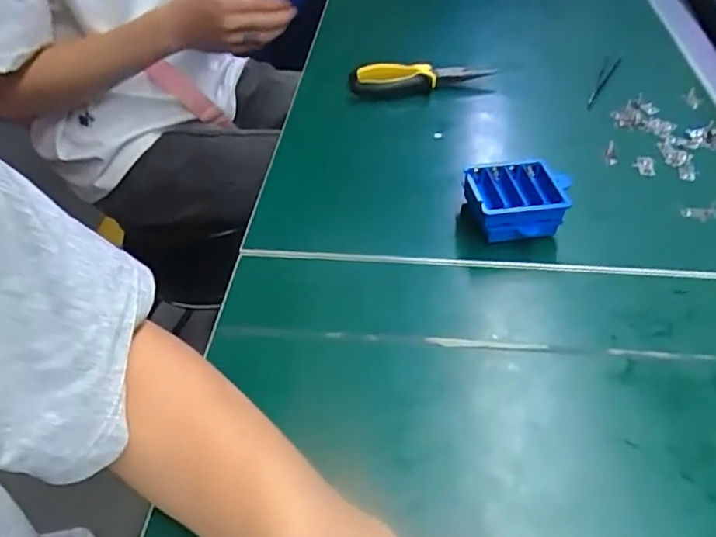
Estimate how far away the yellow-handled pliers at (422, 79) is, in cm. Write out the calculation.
Edges: (350, 73), (494, 73)
Physical size across the view ≈ 16.1 cm
Size in the image = 494 − 350 = 144 px
Focal length ≈ 590 px
Distance from the camera = focal length × physical size ÷ size in the image = 590 × 16.1 ÷ 144 = 66.0 cm
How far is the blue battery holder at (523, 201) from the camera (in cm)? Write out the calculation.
Edges: (465, 199), (570, 199)
Physical size across the view ≈ 8.6 cm
Size in the image = 570 − 465 = 105 px
Distance from the camera = focal length × physical size ÷ size in the image = 590 × 8.6 ÷ 105 = 48.3 cm
